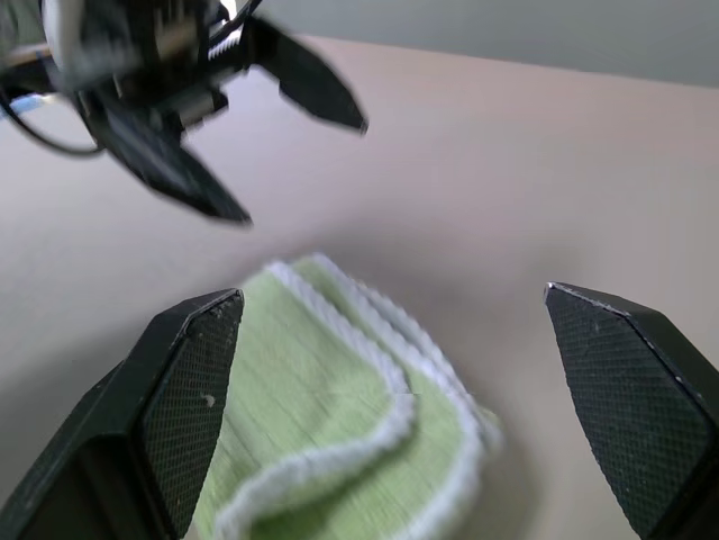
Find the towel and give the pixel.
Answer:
(338, 451)

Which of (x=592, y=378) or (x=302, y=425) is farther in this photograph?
(x=302, y=425)

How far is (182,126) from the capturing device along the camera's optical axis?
19.6 centimetres

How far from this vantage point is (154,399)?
6.1 centimetres

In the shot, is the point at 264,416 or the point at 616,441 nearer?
the point at 616,441

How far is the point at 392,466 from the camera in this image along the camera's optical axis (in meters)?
0.171

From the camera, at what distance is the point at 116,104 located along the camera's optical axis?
0.552 feet

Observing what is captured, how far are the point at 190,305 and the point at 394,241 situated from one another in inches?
9.25

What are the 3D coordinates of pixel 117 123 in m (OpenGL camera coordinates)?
(-0.090, 0.056, -0.167)

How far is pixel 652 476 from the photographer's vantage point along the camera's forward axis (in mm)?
66

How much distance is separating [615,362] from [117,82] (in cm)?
18.6

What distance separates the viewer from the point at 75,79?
0.164m

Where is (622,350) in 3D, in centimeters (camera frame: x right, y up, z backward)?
(4.5, -1.4, -7.4)

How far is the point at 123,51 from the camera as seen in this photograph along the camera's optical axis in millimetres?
162

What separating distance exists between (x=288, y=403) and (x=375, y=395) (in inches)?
1.58

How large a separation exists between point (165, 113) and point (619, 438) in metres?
0.189

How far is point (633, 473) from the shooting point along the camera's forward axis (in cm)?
7.1
